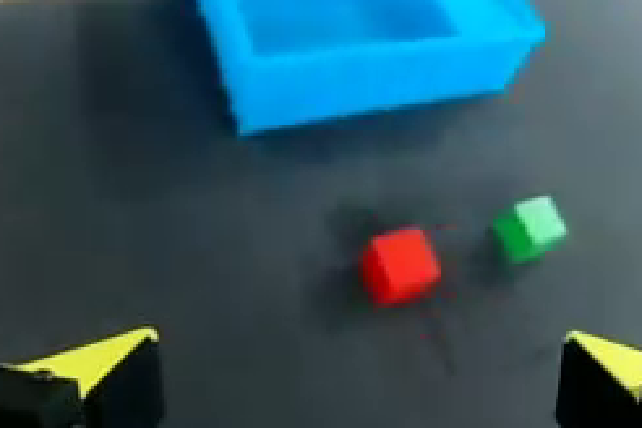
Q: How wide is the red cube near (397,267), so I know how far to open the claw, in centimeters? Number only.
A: 4.0
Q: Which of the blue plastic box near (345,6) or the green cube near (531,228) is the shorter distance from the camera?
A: green cube
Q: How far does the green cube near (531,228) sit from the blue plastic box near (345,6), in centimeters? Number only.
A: 23.5
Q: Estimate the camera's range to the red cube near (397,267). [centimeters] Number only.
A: 29.0
